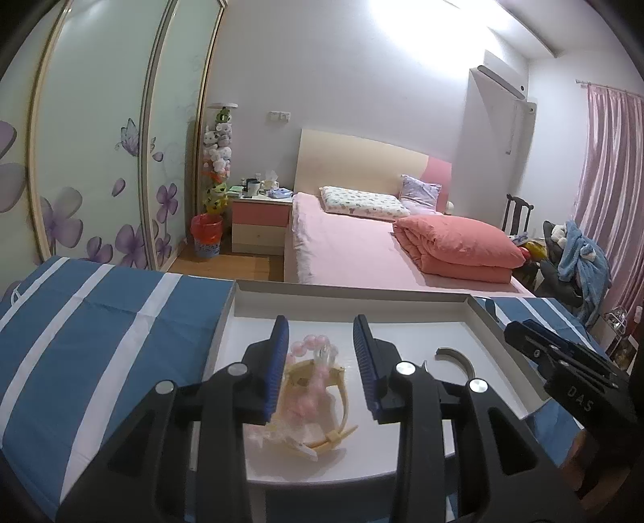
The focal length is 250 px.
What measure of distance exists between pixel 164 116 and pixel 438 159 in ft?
7.524

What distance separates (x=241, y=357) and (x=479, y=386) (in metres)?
0.202

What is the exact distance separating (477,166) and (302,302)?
276.4cm

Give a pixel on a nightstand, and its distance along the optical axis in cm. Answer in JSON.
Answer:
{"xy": [262, 221], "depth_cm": 182.2}

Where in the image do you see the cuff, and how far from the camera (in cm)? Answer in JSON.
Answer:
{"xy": [457, 356], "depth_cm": 23.9}

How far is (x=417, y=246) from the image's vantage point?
126.2 centimetres

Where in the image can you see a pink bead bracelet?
(310, 342)

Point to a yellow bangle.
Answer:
(342, 396)

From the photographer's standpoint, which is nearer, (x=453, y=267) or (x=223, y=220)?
(x=453, y=267)

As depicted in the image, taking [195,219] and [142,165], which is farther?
[195,219]

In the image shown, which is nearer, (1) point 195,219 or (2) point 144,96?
(2) point 144,96

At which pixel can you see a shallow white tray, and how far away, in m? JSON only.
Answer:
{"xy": [350, 300], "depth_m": 0.290}

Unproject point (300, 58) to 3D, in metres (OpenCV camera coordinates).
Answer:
(-0.181, -1.717, 1.548)

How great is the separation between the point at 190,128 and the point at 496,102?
3116 millimetres

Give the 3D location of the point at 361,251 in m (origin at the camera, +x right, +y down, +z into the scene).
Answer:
(0.201, -0.056, 1.243)

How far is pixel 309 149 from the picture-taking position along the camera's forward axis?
188.4 cm

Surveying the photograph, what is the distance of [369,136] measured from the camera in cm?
194.0

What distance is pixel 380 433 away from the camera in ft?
0.523

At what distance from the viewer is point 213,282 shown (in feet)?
1.009

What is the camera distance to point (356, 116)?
1.851m

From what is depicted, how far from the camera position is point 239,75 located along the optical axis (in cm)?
155.1

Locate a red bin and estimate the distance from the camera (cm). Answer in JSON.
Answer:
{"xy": [206, 239], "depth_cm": 170.0}

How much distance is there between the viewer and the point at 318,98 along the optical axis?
5.726ft
